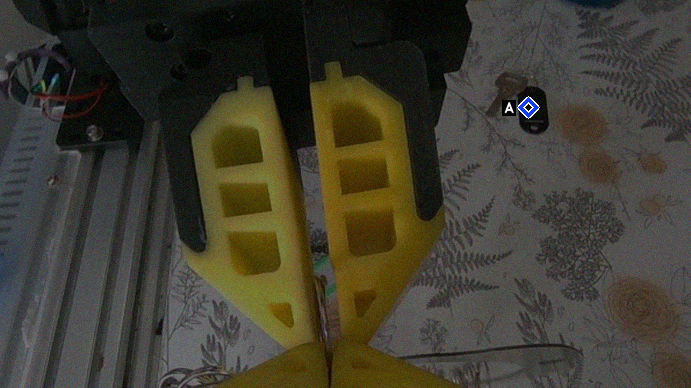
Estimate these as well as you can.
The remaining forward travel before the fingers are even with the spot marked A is 29.0 cm.
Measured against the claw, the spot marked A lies right.
